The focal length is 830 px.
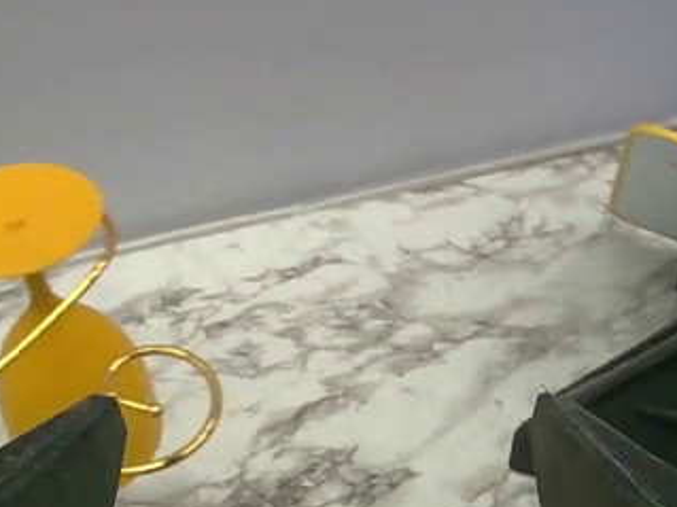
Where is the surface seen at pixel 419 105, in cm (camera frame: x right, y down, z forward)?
(8.5, -15.4, 87.8)

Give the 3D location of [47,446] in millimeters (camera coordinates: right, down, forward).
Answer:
(-41, 27, 116)

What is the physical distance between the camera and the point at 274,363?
74.5 centimetres

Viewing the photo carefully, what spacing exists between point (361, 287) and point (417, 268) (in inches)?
2.50

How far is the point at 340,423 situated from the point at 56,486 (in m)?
0.599

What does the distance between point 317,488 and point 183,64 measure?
14.93 inches

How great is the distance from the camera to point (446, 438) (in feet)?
2.285

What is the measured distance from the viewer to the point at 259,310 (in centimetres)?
78.9

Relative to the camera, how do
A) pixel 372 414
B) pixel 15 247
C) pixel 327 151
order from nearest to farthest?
pixel 15 247 → pixel 372 414 → pixel 327 151

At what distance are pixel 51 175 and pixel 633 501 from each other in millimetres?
341

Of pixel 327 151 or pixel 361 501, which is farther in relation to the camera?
pixel 327 151

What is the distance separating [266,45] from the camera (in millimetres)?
757

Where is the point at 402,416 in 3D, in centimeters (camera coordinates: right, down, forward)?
(5.5, 14.1, 70.9)

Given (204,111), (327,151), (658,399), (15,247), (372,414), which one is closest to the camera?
(658,399)

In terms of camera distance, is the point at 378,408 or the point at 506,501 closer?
the point at 506,501

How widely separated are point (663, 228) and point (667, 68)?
26.2cm

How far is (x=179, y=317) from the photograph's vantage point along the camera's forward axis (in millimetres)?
778

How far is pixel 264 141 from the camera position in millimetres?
834

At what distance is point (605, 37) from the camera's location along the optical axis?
35.99 inches

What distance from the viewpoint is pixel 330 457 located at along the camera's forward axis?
678 millimetres

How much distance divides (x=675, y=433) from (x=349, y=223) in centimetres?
68.5

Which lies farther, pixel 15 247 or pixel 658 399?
pixel 15 247

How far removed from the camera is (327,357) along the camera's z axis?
75.2 cm
